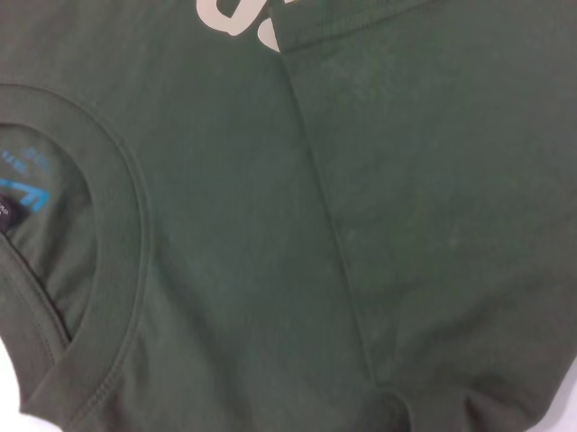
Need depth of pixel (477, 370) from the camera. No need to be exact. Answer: 22 cm
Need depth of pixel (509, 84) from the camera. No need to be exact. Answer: 24 cm
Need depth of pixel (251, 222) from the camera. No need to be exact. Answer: 24 cm
